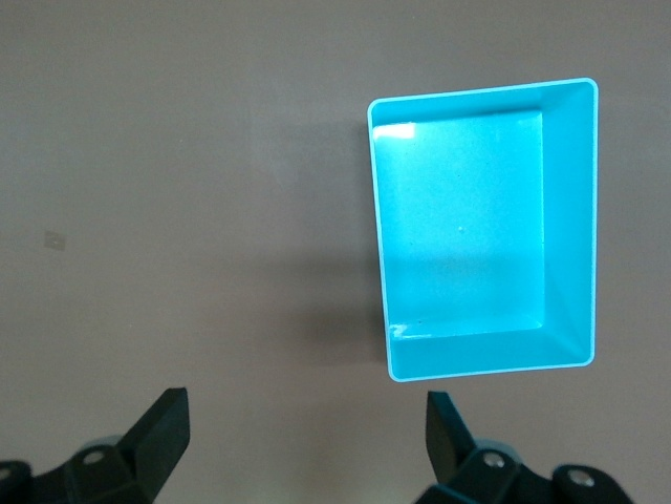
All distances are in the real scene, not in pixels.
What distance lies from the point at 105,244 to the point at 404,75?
1.528 feet

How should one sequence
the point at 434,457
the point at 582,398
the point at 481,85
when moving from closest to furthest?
the point at 434,457, the point at 481,85, the point at 582,398

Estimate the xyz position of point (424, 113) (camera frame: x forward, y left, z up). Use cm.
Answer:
(49.5, -10.5, 17.1)

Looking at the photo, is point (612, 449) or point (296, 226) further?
point (612, 449)

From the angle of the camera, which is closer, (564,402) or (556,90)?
(556,90)

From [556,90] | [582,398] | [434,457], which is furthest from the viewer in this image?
[582,398]

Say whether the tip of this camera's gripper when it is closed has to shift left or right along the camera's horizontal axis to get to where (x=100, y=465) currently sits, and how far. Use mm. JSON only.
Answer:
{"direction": "left", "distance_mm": 50}

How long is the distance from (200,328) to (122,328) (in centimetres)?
11.5

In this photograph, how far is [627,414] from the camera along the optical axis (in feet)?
1.918

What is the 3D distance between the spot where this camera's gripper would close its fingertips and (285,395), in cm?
45.7

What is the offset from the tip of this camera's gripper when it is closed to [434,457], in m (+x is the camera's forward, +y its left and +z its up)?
(-0.028, -0.043, -0.009)

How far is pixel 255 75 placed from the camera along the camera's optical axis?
1.718 ft

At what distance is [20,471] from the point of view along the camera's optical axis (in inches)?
5.10

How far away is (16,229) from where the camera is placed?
56.3 centimetres

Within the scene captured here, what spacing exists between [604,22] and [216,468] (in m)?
0.813

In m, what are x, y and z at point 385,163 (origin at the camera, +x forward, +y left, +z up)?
(0.537, -0.062, 0.119)

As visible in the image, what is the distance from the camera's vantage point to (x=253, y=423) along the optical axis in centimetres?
60.0

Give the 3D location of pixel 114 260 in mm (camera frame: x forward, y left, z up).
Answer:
(567, 314, -10)

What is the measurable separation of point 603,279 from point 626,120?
0.695 feet

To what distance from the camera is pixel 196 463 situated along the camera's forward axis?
613mm

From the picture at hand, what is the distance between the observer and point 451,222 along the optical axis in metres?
0.547

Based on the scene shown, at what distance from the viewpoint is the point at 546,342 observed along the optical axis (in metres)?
0.522

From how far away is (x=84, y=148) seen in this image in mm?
543

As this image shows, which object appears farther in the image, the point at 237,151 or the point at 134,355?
the point at 134,355

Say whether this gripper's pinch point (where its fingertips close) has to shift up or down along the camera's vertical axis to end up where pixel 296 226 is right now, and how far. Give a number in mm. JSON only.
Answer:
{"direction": "up", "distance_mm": 97}

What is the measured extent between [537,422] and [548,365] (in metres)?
0.173

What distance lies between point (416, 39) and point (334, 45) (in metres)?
0.104
